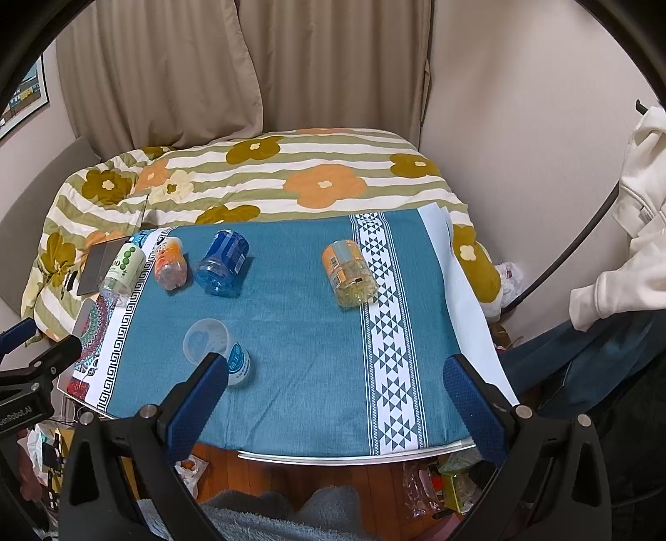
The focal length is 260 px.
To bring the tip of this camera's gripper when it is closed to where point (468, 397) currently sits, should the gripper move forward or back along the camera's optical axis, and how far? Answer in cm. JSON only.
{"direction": "back", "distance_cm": 4.6}

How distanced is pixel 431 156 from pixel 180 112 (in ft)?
4.665

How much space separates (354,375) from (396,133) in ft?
4.815

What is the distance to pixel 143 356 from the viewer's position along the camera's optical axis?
0.301 m

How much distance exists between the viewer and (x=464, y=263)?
541 millimetres

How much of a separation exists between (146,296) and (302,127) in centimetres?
129.2

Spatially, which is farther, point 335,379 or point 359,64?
point 359,64

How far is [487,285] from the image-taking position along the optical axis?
0.545 metres

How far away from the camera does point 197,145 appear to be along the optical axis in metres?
1.225

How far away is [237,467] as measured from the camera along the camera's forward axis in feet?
2.522

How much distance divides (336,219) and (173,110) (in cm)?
140.1

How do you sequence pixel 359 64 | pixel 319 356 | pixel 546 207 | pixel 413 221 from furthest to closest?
pixel 359 64
pixel 546 207
pixel 413 221
pixel 319 356

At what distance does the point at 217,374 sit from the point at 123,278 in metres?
0.401

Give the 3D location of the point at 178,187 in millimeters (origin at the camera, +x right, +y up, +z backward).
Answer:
(-672, 418, -905)

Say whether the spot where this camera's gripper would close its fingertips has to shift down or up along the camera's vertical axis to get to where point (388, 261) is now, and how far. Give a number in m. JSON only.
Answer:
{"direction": "up", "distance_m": 0.073}

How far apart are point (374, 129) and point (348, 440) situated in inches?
56.05

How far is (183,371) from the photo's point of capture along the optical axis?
0.295 m

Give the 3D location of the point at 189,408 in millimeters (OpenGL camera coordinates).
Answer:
(-49, -42, -70)

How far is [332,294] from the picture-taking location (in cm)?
37.5

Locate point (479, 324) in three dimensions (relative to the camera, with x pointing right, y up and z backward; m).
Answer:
(0.182, -0.051, -0.279)

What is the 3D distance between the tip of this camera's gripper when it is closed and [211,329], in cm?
20.2

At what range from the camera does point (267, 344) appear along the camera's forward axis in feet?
1.070

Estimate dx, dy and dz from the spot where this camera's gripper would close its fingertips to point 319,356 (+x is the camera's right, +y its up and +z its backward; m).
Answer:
(-0.020, -0.057, -0.188)

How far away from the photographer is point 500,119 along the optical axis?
609mm

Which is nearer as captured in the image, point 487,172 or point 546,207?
point 546,207

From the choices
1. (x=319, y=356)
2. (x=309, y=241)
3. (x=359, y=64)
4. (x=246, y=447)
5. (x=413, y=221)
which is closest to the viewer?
(x=246, y=447)

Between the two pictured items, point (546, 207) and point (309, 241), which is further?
point (546, 207)
